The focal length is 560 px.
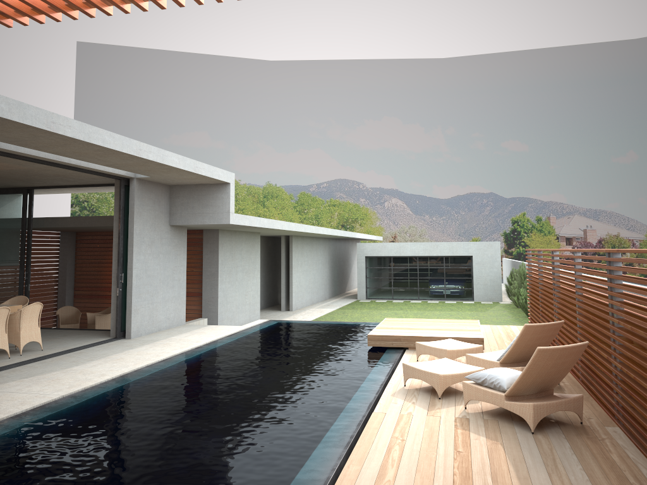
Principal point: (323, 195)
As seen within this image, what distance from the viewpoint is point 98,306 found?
16494 millimetres

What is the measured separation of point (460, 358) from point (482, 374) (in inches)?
121

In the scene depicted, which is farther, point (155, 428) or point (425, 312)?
point (425, 312)

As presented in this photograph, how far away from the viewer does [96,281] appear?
1659 cm

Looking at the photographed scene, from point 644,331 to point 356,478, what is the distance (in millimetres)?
2659

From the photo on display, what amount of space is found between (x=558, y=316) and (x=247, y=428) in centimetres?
547

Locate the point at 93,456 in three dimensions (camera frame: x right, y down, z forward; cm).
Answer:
(-199, 225, 482)

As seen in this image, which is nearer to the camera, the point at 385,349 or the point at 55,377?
the point at 55,377

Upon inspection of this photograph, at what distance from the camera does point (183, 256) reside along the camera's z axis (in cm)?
1344

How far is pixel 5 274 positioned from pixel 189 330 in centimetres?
461

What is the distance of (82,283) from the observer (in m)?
16.7

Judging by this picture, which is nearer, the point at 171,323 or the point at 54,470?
the point at 54,470

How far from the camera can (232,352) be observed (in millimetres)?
9702

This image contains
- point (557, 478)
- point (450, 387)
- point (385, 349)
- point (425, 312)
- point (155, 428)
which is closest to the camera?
point (557, 478)

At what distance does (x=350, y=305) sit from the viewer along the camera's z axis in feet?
80.7

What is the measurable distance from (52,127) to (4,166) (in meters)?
3.60

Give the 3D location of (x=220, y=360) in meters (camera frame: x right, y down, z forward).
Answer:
(-1.65, 2.65, 8.96)

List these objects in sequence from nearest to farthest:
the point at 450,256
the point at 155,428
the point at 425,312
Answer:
the point at 155,428 < the point at 425,312 < the point at 450,256

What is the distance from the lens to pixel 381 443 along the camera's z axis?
16.7ft

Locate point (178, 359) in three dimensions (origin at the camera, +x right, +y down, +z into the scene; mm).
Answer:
(-2361, 2672, 9092)

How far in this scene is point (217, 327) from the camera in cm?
1284

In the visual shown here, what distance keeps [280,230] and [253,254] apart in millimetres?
1499

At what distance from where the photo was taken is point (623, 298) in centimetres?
519
